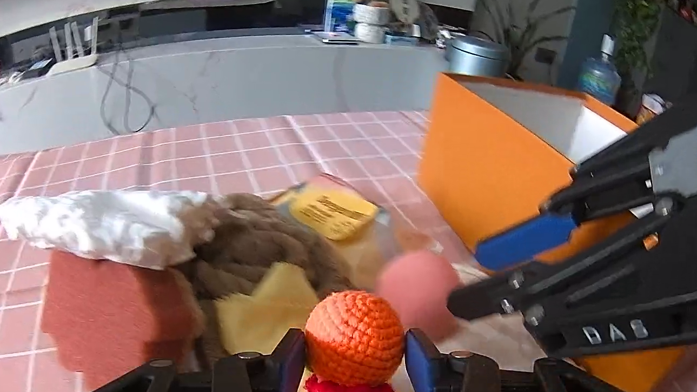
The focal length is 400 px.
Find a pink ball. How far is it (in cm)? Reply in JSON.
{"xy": [418, 280], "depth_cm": 21.6}
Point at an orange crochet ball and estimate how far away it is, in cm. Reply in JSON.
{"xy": [356, 336], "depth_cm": 12.8}
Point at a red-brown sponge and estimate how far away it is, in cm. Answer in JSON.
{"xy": [112, 317], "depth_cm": 14.9}
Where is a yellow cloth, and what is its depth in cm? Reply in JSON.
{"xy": [256, 321], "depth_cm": 18.4}
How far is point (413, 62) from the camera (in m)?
1.504
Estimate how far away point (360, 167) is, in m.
0.407
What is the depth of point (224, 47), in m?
1.236
